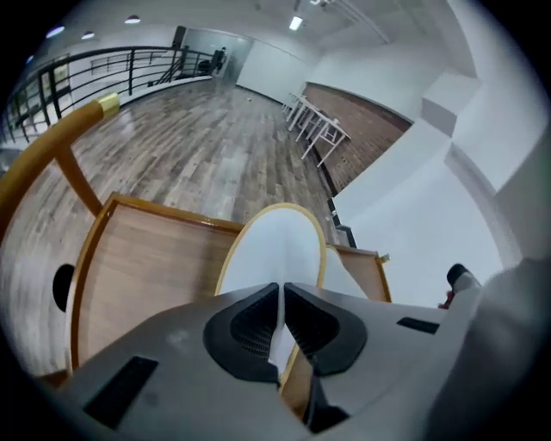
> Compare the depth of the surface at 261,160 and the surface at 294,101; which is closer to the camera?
The surface at 261,160.
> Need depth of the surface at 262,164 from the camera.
145 cm.
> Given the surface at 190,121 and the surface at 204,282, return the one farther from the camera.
The surface at 190,121.
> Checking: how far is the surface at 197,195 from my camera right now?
89 cm.
